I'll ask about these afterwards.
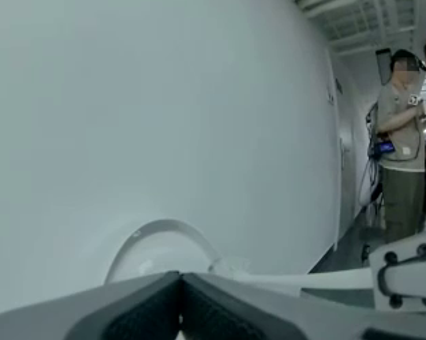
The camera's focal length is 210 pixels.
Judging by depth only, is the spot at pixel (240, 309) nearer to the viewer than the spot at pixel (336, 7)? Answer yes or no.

Yes.

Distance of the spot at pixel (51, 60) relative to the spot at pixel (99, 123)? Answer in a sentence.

It's about 17.5 cm.

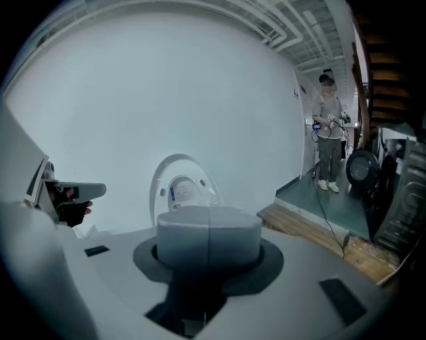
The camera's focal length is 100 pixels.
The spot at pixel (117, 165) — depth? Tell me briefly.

46.8 cm or so.

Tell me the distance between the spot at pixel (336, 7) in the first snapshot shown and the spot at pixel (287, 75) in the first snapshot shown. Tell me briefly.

Estimated: 114.9 cm.

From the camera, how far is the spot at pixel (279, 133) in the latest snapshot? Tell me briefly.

Roughly 100.5 cm.

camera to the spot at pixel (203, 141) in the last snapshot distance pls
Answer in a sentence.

The depth is 66.1 cm.

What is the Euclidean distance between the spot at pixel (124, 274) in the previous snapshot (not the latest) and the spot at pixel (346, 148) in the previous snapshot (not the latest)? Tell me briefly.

Looks like 261.0 cm.

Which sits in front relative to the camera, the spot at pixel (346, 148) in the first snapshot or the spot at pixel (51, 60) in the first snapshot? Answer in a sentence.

The spot at pixel (51, 60) in the first snapshot is closer to the camera.

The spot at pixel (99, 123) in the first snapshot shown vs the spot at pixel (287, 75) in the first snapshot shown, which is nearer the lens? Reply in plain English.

The spot at pixel (99, 123) in the first snapshot shown, I think.

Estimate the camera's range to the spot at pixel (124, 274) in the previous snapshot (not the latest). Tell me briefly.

37.0 cm from the camera.

